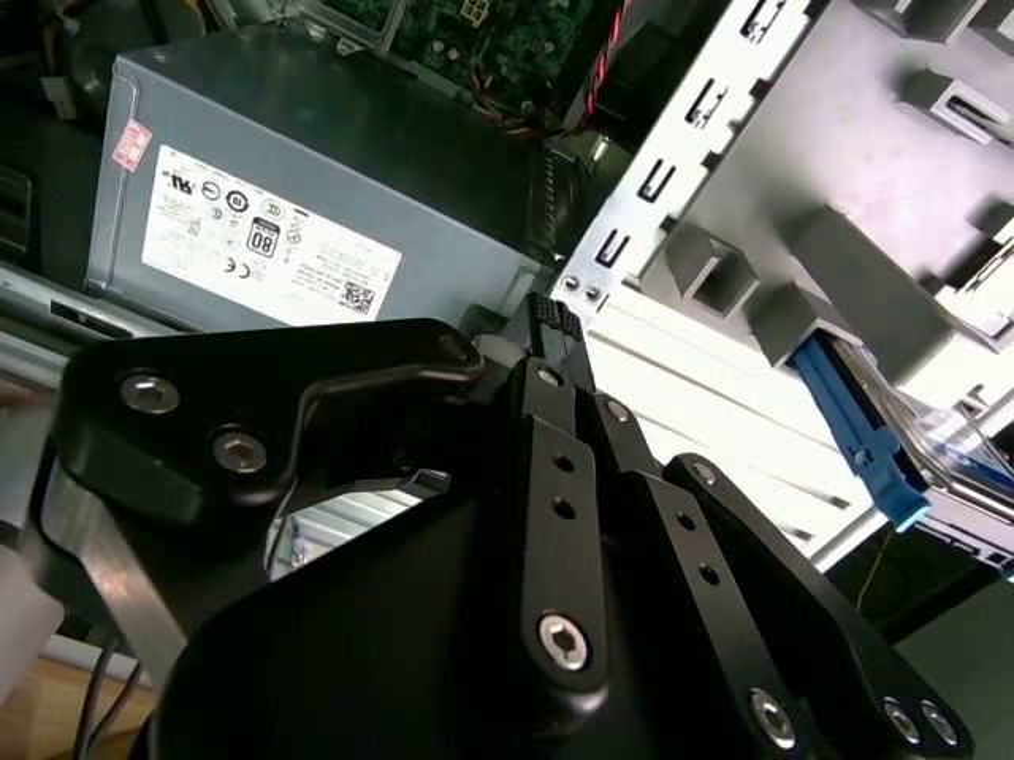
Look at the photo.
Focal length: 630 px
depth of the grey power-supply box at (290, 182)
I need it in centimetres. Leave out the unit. 18.9
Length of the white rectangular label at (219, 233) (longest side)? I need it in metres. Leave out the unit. 0.077
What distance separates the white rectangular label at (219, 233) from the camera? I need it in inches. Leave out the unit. 7.8
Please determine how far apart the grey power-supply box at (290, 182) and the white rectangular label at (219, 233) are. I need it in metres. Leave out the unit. 0.031
